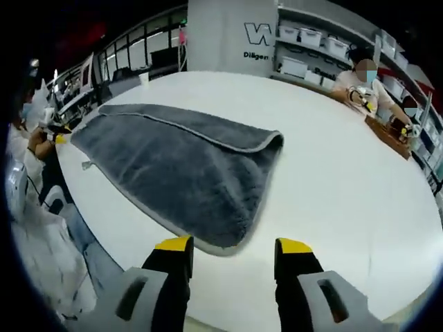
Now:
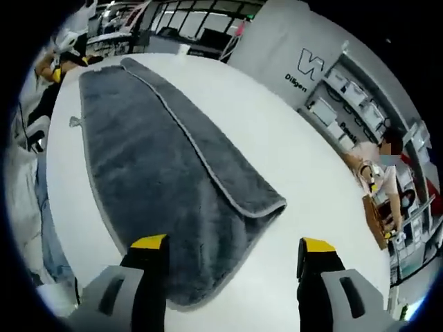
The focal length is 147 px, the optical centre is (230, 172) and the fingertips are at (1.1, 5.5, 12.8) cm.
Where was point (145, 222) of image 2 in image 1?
[173, 190]
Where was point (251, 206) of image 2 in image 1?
[252, 145]
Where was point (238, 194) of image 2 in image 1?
[238, 142]
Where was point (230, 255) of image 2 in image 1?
[253, 185]
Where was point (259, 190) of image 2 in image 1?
[254, 134]
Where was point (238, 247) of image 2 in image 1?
[258, 177]
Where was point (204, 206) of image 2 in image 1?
[216, 162]
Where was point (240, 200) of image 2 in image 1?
[241, 145]
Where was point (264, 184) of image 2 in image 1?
[256, 130]
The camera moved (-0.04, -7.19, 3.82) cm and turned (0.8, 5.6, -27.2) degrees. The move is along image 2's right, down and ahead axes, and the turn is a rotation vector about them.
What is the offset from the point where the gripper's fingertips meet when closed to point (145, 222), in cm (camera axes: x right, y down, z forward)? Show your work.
Match in image 1: (173, 190)
Lens distortion: too large to triangulate
Depth: about 14.0 cm
Right of the camera: about -9.6 cm
Down from the camera: about 5.7 cm
Offset = (right, down, depth) - fingertips = (-9.6, 5.7, 14.0) - (1.1, 5.5, 12.8) = (-10.7, 0.2, 1.2) cm
Between the fingers? no
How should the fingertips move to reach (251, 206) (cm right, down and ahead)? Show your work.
Match in image 1: (252, 145)
Lens distortion: small
Without the rotation = (252, 145) rotated by (-0.8, -5.6, 27.2) degrees = (247, 157)
Shift in y = 157 - 206 = -49 px
Pixels from centre = 157 - 172 = -15 px
Depth = (focal length * move down - pixels from centre * move ahead) / shift = (147 * (-7.19) - (-15) * 3.82) / (-49) = (-1056.93 - (-57.3)) / (-49) = -999.63 / (-49) = 20.4 cm
Right of the camera: about 3.1 cm
Down from the camera: about 4.9 cm
Offset = (right, down, depth) - fingertips = (3.1, 4.9, 20.4) - (1.1, 5.5, 12.8) = (2.0, -0.6, 7.6) cm
Between the fingers? no
